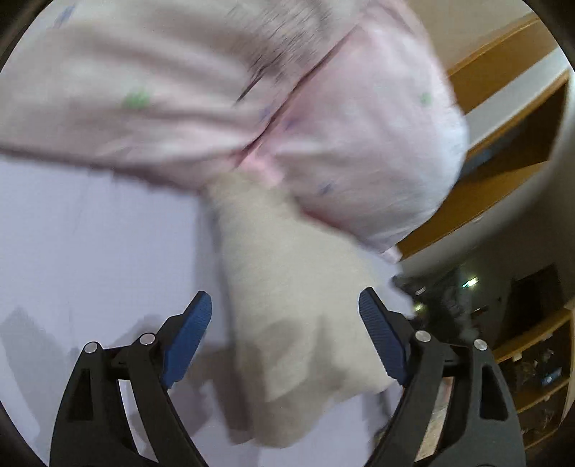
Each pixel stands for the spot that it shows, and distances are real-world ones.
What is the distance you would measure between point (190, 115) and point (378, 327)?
0.218m

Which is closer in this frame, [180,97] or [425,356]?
[425,356]

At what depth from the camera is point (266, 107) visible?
0.221m

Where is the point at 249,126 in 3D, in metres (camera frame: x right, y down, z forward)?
(-0.043, -0.129, 0.226)

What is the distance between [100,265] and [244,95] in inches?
7.83

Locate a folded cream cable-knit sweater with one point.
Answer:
(298, 305)

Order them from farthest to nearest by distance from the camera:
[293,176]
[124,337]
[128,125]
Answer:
[293,176]
[128,125]
[124,337]

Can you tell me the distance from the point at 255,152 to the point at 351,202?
17.0 centimetres

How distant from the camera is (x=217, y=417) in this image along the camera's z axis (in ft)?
0.390

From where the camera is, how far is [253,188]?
25.6 centimetres

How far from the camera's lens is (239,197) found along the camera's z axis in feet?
0.775

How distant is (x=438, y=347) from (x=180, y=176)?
238mm

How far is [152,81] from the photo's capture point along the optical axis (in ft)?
0.397

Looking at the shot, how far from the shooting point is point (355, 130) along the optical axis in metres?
0.243

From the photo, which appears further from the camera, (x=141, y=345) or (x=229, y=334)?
(x=229, y=334)

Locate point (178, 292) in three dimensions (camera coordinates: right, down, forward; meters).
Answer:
(-0.083, 0.040, 0.151)

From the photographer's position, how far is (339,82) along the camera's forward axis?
21.3 centimetres

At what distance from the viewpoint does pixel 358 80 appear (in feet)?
0.691

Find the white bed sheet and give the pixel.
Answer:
[93, 252]
